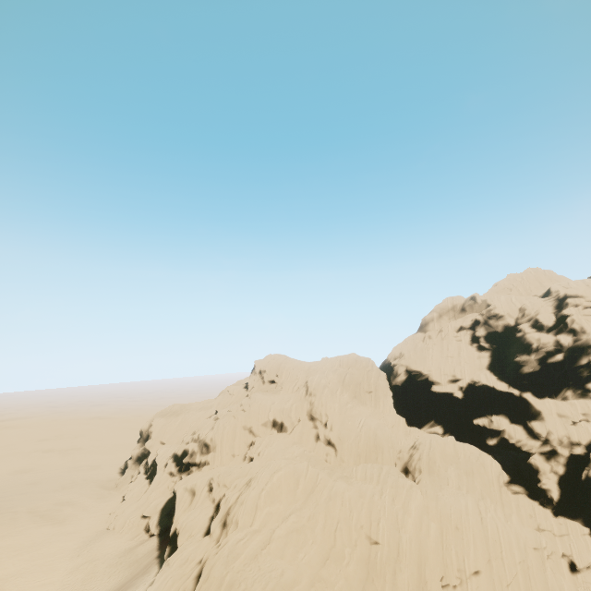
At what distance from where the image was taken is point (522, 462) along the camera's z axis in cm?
4509

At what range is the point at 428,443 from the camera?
4575cm

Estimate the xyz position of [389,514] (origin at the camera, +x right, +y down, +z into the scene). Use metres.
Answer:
(10.33, 24.17, 32.56)

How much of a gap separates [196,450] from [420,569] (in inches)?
1402

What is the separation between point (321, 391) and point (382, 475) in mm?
16571

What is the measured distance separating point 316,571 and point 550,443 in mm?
38667

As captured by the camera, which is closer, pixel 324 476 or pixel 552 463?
pixel 324 476

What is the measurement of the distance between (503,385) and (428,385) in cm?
1270

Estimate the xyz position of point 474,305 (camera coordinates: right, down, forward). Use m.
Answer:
(39.04, 2.12, 64.56)

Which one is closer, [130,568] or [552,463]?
[130,568]

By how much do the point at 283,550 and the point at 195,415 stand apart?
51.6 meters

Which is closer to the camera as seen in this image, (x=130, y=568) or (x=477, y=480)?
(x=130, y=568)

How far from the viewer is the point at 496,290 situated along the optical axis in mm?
71875

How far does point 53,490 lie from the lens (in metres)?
62.2

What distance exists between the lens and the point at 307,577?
24281 mm

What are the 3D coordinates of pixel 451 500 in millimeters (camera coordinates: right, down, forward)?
(19302, 25373, 36656)

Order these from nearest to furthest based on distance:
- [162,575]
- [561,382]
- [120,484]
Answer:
[162,575]
[561,382]
[120,484]

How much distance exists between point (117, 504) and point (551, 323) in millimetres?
82904

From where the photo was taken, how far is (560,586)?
34312 millimetres

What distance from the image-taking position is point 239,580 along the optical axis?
74.3 ft

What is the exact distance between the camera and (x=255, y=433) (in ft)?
161

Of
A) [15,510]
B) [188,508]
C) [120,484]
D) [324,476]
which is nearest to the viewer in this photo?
[324,476]

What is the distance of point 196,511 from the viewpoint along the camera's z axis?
117ft
